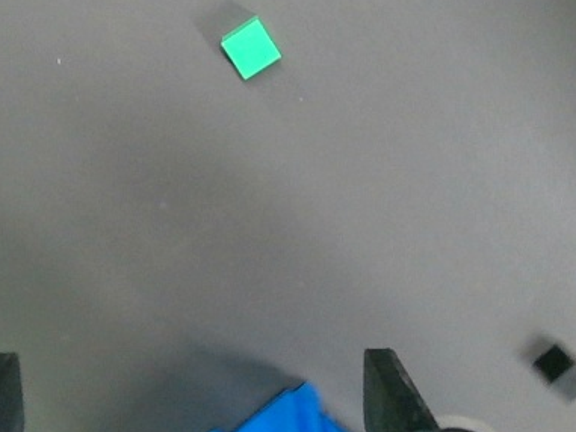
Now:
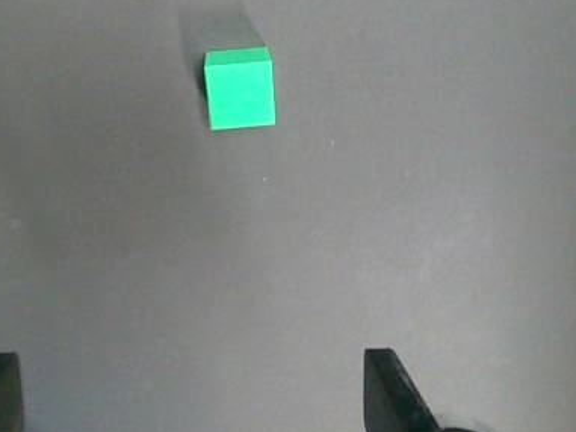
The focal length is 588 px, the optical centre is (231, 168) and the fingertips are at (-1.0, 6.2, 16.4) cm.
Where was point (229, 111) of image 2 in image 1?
[250, 62]
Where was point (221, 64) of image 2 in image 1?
[230, 36]
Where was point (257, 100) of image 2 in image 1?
[264, 47]
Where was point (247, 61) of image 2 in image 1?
[245, 26]
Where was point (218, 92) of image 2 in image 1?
[237, 54]
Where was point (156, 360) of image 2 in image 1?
[297, 261]
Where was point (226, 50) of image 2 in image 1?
[233, 29]
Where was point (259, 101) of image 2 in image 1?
[265, 47]
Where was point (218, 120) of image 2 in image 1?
[246, 71]
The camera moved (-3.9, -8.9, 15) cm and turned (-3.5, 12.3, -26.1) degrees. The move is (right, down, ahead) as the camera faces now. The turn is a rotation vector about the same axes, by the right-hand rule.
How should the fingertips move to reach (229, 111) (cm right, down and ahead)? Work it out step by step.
Same point in image 1: (250, 62)
Lens distortion: small
Corrected for the turn = (250, 62) rotated by (3.5, -12.3, 26.1) degrees = (181, 16)
Parallax in y = 16 − 111 = -95 px
Pixels from centre = 16 − 168 = -152 px
Depth = (focal length × move down − pixels from centre × move ahead) / parallax = (588 × (-8.9) − (-152) × 15) / (-95) = (-5233.2 − (-2280)) / (-95) = -2953.2 / (-95) = 31.1 cm
Right of the camera = (x − centre x) × depth / focal length = (229 − 231) × 31.1 / 588 = -0.1 cm
Down from the camera = (y − centre y) × depth / focal length = (111 − 168) × 31.1 / 588 = -3.0 cm
From the fingertips = (right, down, depth) − fingertips = (-0.1, -3.0, 31.1) − (-1.0, 6.2, 16.4) = (0.9, -9.2, 14.7) cm
Between the fingers? no
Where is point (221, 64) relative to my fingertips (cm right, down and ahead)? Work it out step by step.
Same point in image 1: (230, 36)
Lens distortion: small
Corrected for the turn = (230, 36) rotated by (3.5, -12.3, 26.1) degrees = (174, -18)
Parallax in y = -18 − 64 = -82 px
Pixels from centre = -18 − 168 = -186 px
Depth = (focal length × move down − pixels from centre × move ahead) / parallax = (588 × (-8.9) − (-186) × 15) / (-82) = (-5233.2 − (-2790)) / (-82) = -2443.2 / (-82) = 29.8 cm
Right of the camera = (x − centre x) × depth / focal length = (221 − 231) × 29.8 / 588 = -0.5 cm
Down from the camera = (y − centre y) × depth / focal length = (64 − 168) × 29.8 / 588 = -5.3 cm
From the fingertips = (right, down, depth) − fingertips = (-0.5, -5.3, 29.8) − (-1.0, 6.2, 16.4) = (0.5, -11.5, 13.4) cm
Between the fingers? no
